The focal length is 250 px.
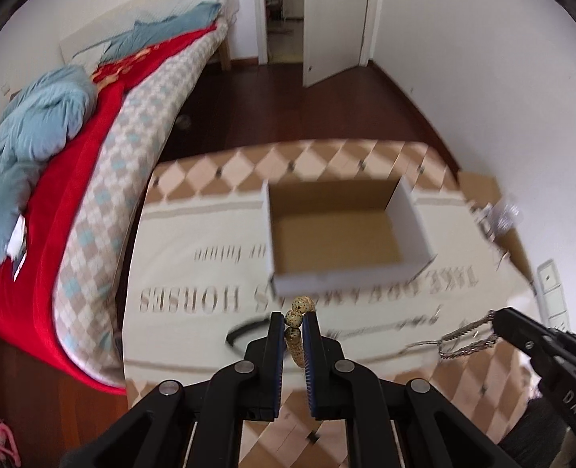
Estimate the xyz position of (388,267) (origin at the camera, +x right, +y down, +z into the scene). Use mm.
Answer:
(103, 33, 234)

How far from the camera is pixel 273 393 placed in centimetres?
6.2

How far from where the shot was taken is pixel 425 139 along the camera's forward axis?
1193 millimetres

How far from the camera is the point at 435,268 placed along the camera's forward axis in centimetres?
30.3

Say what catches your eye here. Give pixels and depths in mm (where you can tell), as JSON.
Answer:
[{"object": "open white cardboard box", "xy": [342, 231], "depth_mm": 334}, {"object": "wooden bead bracelet", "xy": [298, 311]}]

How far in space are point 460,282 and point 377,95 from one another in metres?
1.606

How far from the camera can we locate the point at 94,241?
12.92 inches

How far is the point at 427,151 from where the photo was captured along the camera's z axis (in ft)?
1.437

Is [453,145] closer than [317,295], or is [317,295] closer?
[317,295]

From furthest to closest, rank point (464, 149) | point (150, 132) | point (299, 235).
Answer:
point (464, 149), point (150, 132), point (299, 235)

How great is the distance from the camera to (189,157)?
110.4cm

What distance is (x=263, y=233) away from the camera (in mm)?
335

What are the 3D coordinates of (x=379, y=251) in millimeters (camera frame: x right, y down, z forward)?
(124, 23, 317)

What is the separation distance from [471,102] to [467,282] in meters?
1.007

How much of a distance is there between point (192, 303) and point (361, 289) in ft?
0.700

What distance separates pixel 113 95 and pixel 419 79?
5.119 feet

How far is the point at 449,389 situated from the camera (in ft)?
0.705

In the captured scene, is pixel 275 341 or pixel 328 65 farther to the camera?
pixel 328 65
